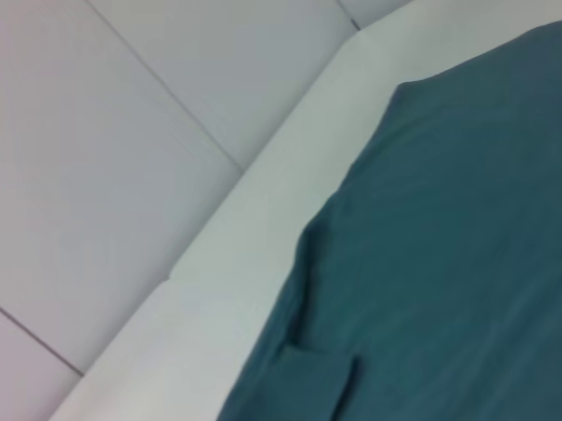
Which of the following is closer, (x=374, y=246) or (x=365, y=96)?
(x=374, y=246)

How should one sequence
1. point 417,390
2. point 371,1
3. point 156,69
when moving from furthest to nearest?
point 371,1, point 156,69, point 417,390

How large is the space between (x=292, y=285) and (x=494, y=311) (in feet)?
0.693

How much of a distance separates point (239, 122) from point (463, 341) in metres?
0.707

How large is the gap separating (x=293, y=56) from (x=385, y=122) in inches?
16.79

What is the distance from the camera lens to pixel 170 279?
879 millimetres

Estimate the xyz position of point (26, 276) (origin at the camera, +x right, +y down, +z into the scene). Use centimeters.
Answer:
(-31.3, 8.2, 82.8)

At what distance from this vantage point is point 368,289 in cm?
50.5

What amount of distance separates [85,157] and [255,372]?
49.2cm

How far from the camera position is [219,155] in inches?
39.78

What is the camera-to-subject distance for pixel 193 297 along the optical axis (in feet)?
2.530

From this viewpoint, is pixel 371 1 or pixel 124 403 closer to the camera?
pixel 124 403

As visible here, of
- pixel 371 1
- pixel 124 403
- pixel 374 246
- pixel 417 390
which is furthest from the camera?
pixel 371 1

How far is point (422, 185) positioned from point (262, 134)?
1.716ft

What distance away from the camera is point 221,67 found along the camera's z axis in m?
1.026

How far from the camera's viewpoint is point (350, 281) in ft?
1.746

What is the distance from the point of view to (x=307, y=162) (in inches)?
33.45

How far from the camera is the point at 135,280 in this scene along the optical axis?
2.987 ft

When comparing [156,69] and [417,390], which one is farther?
[156,69]

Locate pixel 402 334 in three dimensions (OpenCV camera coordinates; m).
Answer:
(0.081, 0.083, 0.434)

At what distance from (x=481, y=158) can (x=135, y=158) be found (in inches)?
21.12

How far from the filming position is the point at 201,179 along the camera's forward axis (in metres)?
0.987

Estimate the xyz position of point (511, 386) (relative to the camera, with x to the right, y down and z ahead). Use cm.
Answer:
(12.0, 9.2, 33.8)
